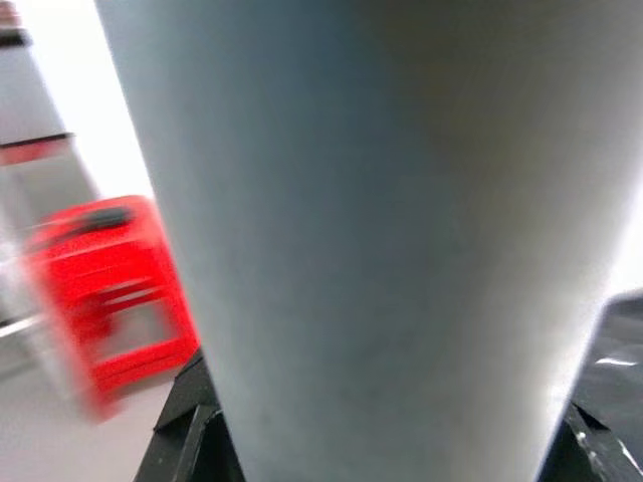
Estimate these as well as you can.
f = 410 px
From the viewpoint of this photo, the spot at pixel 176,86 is forty millimetres away.
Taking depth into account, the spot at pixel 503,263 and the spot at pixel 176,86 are thirty-nine millimetres apart.
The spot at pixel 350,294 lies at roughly forty-five millimetres from the camera.
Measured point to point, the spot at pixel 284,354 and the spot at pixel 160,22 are thirty-nine millimetres apart.
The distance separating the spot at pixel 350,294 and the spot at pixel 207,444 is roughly thirty-six millimetres.
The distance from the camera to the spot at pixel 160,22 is thirty-eight millimetres.
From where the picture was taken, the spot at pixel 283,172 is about forty millimetres away.
